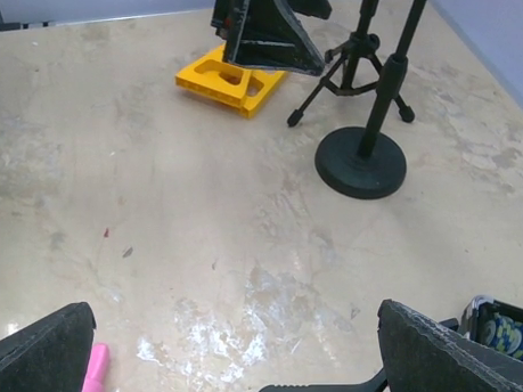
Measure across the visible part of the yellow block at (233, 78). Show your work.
Real size ~ 10.8 cm
Endpoints: (195, 61), (268, 95)
Apparent size = sqrt((268 - 195)**2 + (95 - 61)**2) = 81 px
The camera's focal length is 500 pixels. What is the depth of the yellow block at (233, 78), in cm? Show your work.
Depth = focal length * real size / apparent size = 500 * 10.8 / 81 = 66.7 cm
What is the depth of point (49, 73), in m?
0.68
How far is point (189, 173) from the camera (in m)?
0.58
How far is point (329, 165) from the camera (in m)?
0.58
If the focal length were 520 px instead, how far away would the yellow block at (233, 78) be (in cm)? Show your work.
Depth = focal length * real size / apparent size = 520 * 10.8 / 81 = 69.3 cm
